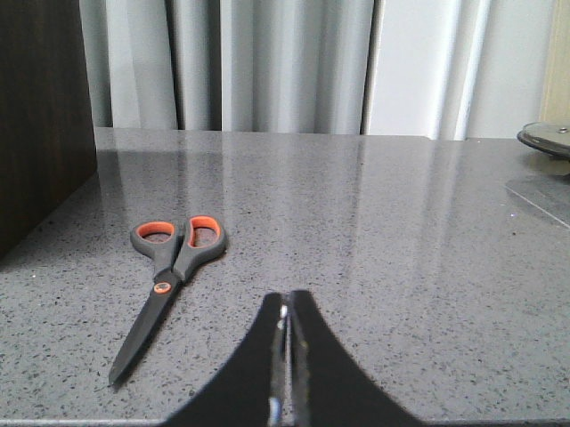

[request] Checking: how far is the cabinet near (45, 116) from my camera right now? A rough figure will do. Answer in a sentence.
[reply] I'd estimate 39 cm.
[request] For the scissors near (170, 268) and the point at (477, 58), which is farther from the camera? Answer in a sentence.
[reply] I'd go with the point at (477, 58).
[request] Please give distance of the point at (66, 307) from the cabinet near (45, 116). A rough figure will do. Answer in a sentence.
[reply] My estimate is 20 cm.
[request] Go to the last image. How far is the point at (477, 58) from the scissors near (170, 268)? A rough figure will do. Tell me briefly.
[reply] roughly 64 cm
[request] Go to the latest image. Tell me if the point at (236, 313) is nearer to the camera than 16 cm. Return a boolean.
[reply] False
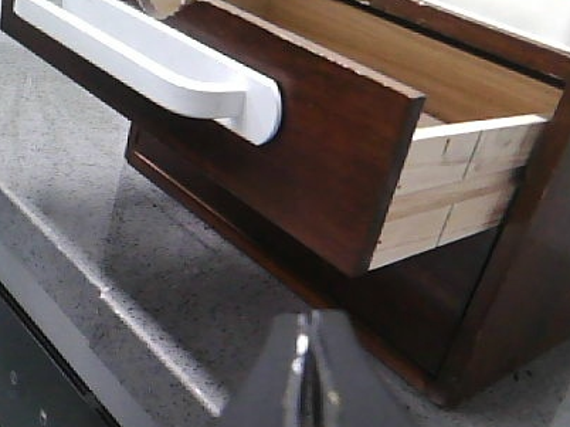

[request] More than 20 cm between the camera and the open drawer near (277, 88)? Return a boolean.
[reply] True
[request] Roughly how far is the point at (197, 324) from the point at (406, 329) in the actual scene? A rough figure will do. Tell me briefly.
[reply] About 12 cm.
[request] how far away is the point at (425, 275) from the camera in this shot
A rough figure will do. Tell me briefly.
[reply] 40 cm from the camera.
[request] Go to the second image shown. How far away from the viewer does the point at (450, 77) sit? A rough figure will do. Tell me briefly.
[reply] Roughly 44 cm.
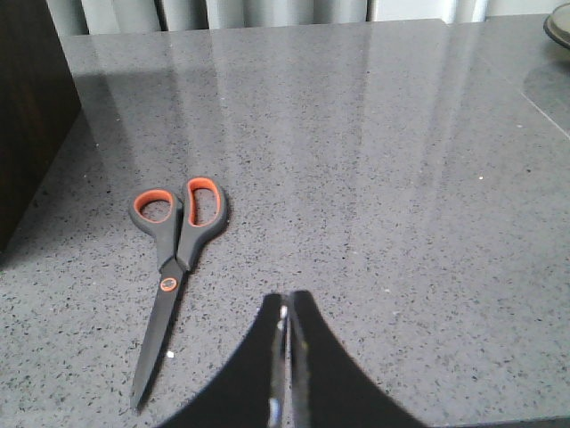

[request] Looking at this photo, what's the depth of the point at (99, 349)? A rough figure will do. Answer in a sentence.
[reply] It's roughly 27 cm from the lens.
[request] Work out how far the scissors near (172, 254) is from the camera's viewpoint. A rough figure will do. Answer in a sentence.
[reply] The depth is 31 cm.
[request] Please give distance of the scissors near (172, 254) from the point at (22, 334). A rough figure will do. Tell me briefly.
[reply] Somewhere around 10 cm.
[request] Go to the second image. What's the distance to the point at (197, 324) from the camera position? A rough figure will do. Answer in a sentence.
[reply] It's roughly 42 cm from the lens.
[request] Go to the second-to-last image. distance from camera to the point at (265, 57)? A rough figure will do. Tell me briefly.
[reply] Estimated at 30 cm.
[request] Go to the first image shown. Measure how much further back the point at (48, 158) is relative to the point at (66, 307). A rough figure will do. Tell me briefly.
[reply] About 12 cm.
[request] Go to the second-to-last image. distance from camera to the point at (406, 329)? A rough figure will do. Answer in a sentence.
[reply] That's 42 cm.
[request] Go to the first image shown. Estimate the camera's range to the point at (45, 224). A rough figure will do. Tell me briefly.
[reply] About 39 cm from the camera.
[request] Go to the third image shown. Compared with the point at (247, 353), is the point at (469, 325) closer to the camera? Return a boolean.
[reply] False
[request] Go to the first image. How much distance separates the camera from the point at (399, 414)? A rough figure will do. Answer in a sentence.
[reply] I'd estimate 6 cm.
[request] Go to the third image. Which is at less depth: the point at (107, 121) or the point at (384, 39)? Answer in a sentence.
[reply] The point at (107, 121) is closer to the camera.
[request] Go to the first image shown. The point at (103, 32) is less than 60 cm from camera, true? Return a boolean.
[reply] False
